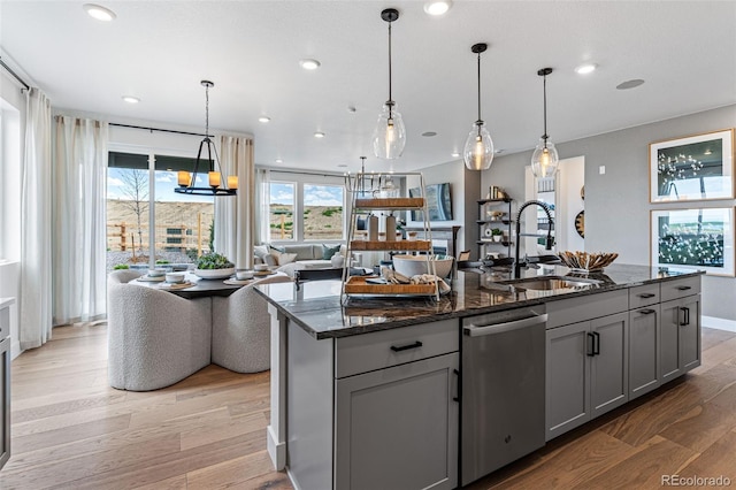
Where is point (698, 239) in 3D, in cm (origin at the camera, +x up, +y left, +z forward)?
(6, -409, 440)

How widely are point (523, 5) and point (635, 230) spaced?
4125mm

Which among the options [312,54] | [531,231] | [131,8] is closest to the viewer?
[131,8]

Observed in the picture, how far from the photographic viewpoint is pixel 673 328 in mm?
2590

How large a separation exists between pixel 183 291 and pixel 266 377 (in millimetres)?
962

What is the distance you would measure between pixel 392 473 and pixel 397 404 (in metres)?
0.26

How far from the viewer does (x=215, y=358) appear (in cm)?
316

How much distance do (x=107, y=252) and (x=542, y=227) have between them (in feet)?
24.3

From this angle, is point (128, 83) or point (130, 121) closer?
point (128, 83)

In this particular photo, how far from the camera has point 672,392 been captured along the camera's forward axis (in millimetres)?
2604

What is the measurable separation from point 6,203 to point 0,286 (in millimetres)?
902

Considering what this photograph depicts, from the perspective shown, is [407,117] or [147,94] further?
[407,117]

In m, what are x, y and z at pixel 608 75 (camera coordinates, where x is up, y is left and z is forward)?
(1.60, -2.27, 3.36)

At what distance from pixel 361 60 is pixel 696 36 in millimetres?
2558

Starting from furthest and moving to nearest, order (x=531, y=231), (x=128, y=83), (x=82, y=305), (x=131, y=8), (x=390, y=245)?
(x=531, y=231) > (x=82, y=305) > (x=128, y=83) > (x=131, y=8) > (x=390, y=245)

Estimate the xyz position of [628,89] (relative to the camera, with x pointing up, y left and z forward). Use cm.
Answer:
(163, -272, 371)

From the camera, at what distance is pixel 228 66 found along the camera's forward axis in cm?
320

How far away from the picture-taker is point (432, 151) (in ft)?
22.1

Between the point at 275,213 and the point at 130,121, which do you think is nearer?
the point at 130,121

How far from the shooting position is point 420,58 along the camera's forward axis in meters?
3.02

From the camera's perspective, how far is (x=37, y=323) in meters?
3.58

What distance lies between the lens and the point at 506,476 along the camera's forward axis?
170cm

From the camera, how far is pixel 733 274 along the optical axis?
4.17m
